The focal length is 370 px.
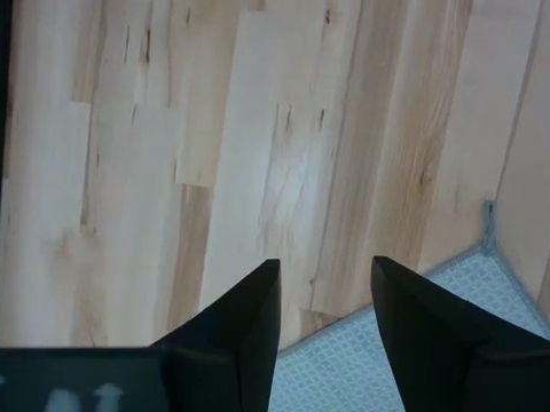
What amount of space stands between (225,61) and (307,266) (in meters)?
0.182

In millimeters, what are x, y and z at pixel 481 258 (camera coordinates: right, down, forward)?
(153, 39, 267)

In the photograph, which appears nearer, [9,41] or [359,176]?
[359,176]

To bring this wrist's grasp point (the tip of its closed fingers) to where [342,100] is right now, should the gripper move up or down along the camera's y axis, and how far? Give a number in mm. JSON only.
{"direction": "up", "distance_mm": 102}

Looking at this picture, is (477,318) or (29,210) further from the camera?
(29,210)

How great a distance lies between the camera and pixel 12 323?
1.282ft

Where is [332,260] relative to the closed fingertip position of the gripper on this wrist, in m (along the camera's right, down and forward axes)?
(0.032, 0.024, 0.189)

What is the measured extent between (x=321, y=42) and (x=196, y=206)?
0.555ft

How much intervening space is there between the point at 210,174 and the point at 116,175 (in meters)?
0.093

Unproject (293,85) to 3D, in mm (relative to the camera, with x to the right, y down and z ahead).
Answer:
(15, -96, 296)

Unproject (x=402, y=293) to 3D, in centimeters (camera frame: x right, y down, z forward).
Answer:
(2.8, 1.9, 8.0)

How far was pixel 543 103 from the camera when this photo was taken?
0.250 metres

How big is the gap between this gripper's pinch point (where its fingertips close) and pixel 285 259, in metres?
0.201

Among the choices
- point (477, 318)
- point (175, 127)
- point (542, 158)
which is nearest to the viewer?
point (477, 318)

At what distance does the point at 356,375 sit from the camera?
29.8 cm

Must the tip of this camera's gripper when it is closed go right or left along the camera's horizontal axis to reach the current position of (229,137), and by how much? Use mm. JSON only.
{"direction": "left", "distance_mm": 52}

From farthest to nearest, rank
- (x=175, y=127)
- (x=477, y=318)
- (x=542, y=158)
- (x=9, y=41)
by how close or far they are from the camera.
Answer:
(x=9, y=41) → (x=175, y=127) → (x=542, y=158) → (x=477, y=318)

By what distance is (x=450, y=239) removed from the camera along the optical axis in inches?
10.76

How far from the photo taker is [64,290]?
1.213ft

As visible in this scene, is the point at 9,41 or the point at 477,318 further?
the point at 9,41

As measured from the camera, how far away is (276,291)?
89mm

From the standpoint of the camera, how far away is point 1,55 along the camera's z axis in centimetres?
35.7

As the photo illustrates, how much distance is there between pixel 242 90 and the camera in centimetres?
30.7

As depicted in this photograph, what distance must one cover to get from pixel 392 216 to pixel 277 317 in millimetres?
211

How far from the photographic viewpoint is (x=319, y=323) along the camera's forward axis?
306 mm

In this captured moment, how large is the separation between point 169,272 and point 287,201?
0.128 m

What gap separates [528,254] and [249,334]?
0.273 metres
